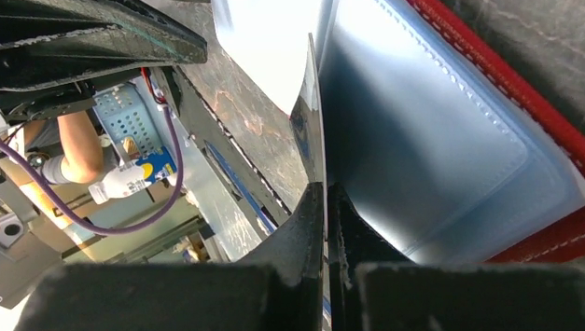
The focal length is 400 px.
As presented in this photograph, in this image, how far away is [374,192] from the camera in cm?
13.5

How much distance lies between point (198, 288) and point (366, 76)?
0.283 feet

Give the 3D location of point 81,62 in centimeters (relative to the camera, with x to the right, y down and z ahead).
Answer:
(-8.7, -4.4, 17.5)

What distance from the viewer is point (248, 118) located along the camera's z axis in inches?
9.76

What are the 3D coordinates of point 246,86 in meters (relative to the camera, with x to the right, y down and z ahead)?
(-0.024, -0.044, 0.222)

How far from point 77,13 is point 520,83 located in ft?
0.487

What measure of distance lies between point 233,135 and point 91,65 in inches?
5.49

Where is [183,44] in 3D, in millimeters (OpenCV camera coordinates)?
(-44, -49, 165)

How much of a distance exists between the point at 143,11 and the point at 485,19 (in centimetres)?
12.6

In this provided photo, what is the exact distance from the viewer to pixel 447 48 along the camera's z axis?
78 mm

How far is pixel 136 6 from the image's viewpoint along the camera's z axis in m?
0.151

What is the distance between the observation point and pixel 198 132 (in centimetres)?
40.9

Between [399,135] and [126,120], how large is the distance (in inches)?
31.04

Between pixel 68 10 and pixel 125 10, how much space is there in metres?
0.019

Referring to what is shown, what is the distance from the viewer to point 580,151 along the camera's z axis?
65 mm

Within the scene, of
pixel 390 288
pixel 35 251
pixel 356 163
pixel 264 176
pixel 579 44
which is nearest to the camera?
pixel 390 288

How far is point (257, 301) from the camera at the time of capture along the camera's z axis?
0.112 ft

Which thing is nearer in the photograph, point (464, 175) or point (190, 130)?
point (464, 175)

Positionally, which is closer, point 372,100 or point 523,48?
point 523,48

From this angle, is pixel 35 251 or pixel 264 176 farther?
pixel 35 251

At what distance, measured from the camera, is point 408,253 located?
0.134 meters

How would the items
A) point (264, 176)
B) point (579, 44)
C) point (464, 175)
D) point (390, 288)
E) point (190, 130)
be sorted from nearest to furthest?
point (390, 288)
point (579, 44)
point (464, 175)
point (264, 176)
point (190, 130)

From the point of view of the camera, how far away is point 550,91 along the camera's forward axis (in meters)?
0.068
